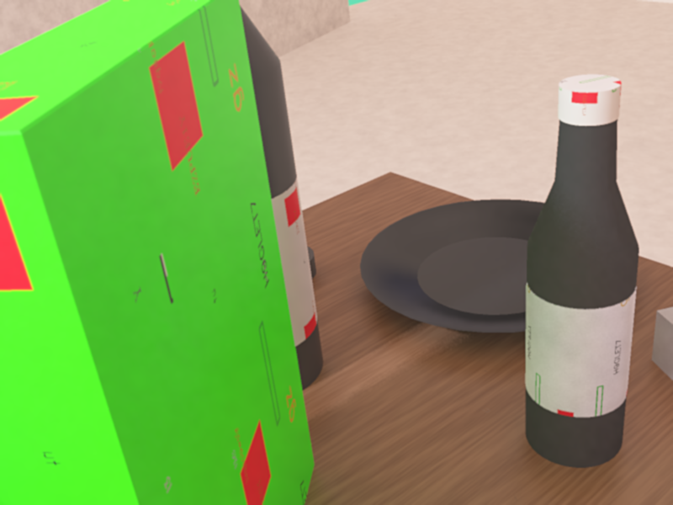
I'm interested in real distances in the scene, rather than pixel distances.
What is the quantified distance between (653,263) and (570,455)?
0.27 meters

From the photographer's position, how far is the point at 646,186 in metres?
2.56

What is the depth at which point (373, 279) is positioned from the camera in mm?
659

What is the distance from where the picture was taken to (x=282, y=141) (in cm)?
49.0

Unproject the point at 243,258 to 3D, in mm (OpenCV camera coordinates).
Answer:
(-43, 3, 359)

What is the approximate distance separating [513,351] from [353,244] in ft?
0.75

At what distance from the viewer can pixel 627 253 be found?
40.9 cm

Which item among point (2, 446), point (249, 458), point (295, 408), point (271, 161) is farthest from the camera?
point (271, 161)

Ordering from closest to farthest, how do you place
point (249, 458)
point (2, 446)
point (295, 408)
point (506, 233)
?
point (2, 446) < point (249, 458) < point (295, 408) < point (506, 233)

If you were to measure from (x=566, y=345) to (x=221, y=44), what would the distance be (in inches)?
9.78

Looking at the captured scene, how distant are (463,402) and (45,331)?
1.216 feet

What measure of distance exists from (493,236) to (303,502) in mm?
359

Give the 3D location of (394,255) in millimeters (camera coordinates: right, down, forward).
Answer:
(53, 3, 706)

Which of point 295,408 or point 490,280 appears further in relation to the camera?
point 490,280

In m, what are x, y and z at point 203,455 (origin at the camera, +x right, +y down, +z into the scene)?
(-0.052, 0.080, 0.302)

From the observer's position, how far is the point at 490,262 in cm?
69.3

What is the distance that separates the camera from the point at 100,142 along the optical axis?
0.741 feet

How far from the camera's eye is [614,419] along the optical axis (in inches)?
18.08

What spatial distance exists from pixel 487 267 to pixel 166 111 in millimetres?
460

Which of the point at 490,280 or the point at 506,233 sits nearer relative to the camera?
the point at 490,280

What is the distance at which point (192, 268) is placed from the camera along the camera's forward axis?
0.969 feet

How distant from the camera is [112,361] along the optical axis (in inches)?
9.07

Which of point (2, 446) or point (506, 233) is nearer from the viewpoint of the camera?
point (2, 446)
